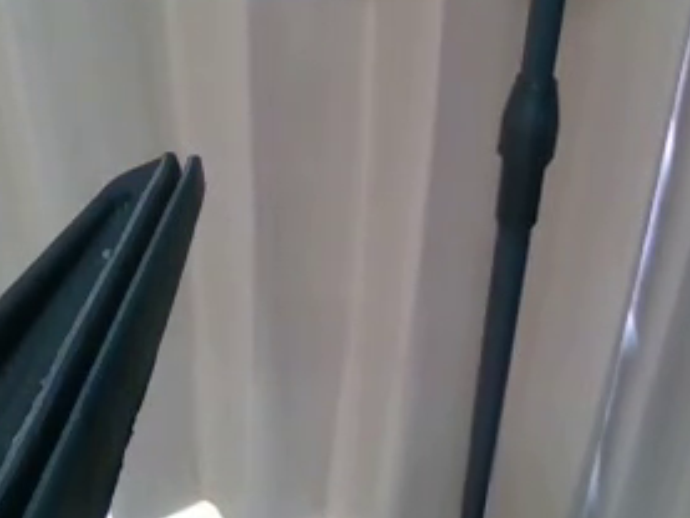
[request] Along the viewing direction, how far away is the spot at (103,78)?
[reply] The camera is separated from the spot at (103,78) by 804 mm.
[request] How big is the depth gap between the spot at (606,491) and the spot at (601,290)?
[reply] The difference in camera distance, the spot at (606,491) minus the spot at (601,290), is 138 mm.
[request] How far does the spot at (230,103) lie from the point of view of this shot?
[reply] The range from the camera to the spot at (230,103) is 780 mm.
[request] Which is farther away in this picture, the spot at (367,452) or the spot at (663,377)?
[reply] Ranking the spot at (367,452) and the spot at (663,377) by depth, the farther comes out as the spot at (367,452).
